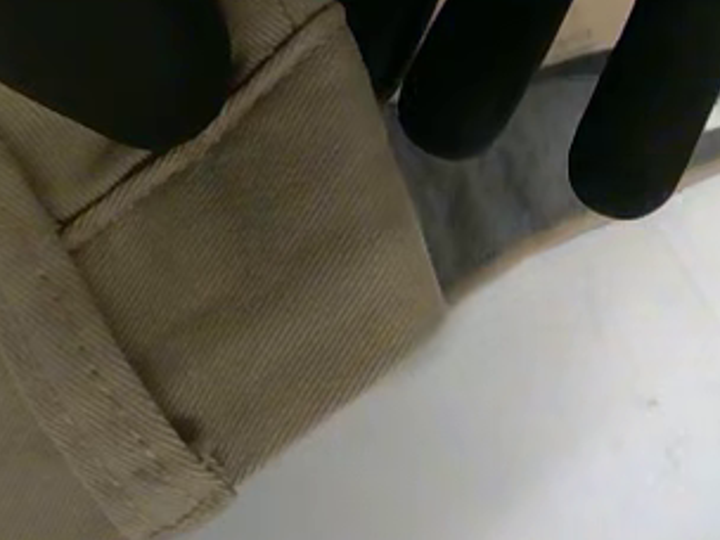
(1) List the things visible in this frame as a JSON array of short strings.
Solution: ["tan twill garment", "dark grey fabric", "black gripper fingers", "white surface"]
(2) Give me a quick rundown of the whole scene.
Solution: A close-up of a tan twill garment with visible seams and a stitched band, with a patch of dark grey fabric beside it. Black rounded gripper fingers reach in from the top edge. It's all on or over a plain white surface, and the image is a bit blurry.
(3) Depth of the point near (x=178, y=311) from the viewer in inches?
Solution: 4.4 in.
